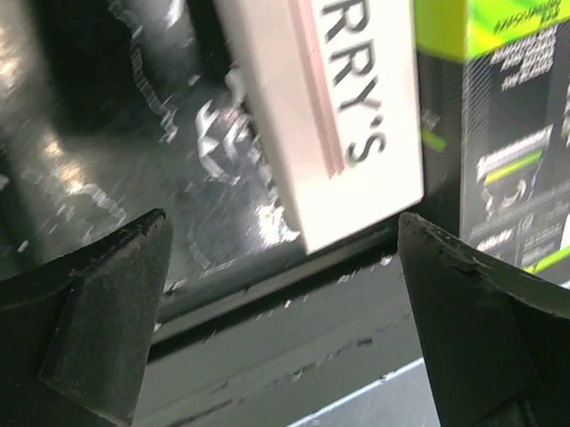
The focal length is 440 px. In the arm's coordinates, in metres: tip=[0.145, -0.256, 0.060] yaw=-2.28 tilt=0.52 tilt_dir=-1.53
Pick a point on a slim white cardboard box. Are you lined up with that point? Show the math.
Slim white cardboard box: at (314, 62)
Spot straight below the gripper: (243, 157)
Offset right in the picture ≈ 0.015 m
Offset up in the picture ≈ 0.050 m
Picture right, in the arm's axes = (cos(yaw), sin(yaw)) = (cos(-2.28), sin(-2.28)) = (-0.651, -0.759)
Picture up, in the arm's axes = (-sin(yaw), cos(yaw)) = (0.759, -0.651)
Move = offset right * picture right + offset up * picture up = 0.015 * (-0.651, -0.759) + 0.050 * (0.759, -0.651) = (0.028, -0.044) m
Target = tip + move = (0.145, -0.256) + (0.028, -0.044) = (0.173, -0.300) m
Distance to move = sqrt(0.028^2 + (-0.044)^2) = 0.052 m
Lined up (within 0.02 m)? 0.052 >= 0.02, so no
